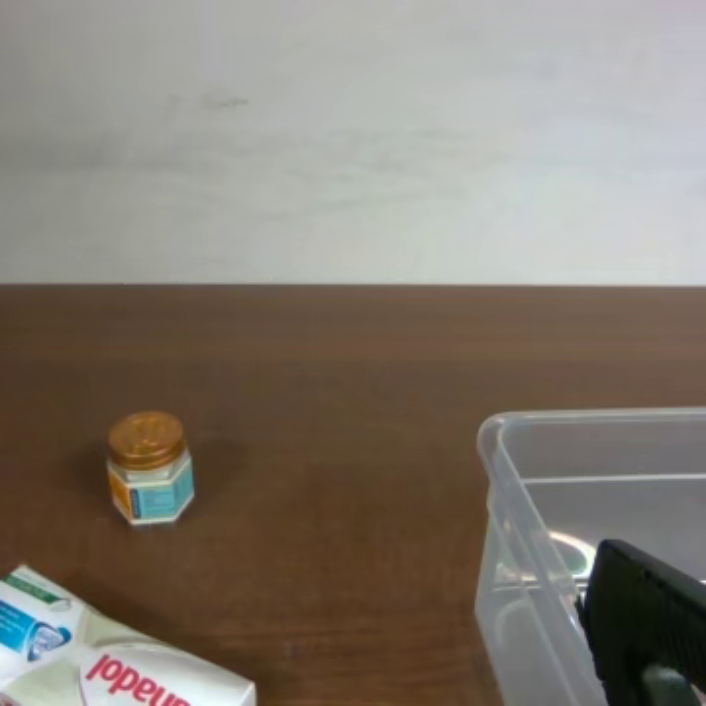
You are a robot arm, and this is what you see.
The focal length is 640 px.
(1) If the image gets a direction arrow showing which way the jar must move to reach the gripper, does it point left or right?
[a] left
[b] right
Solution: b
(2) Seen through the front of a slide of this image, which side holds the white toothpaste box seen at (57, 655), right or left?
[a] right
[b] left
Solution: b
